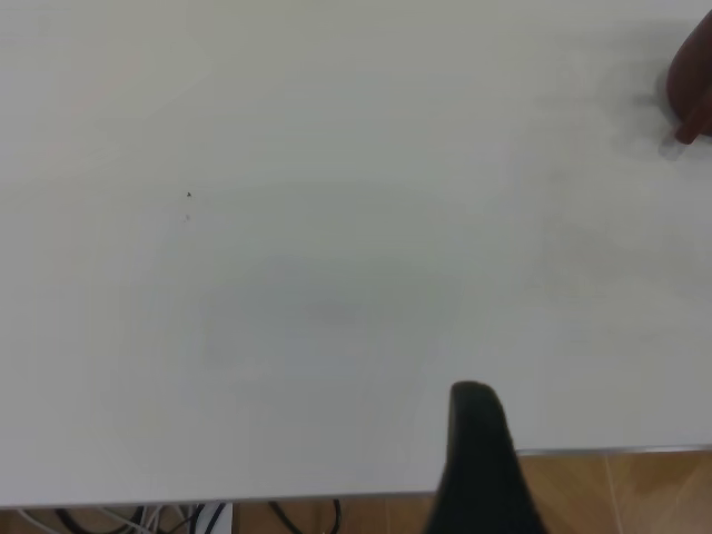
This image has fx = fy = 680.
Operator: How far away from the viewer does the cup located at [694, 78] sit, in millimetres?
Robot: About 516 mm from the camera.
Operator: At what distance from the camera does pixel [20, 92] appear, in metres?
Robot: Around 0.578 m.
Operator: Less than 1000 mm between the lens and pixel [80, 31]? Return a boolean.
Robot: true
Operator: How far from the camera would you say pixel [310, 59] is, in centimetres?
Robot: 59.0 cm, roughly.
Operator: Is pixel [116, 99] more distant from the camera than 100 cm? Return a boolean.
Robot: false
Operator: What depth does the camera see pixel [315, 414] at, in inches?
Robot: Its depth is about 18.9 in.
